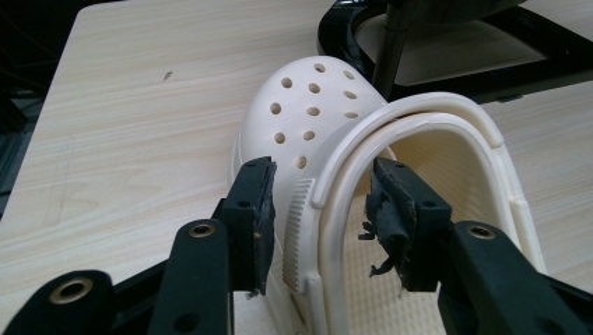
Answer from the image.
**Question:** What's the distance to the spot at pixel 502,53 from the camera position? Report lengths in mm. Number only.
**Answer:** 325

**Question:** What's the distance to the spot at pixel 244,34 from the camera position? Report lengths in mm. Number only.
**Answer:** 359

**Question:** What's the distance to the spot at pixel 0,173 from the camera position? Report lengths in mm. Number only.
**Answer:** 1026

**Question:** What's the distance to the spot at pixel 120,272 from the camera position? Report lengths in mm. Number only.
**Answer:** 175

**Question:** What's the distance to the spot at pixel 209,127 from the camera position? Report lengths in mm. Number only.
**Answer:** 253

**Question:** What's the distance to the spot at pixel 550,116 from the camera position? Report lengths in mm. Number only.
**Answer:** 259

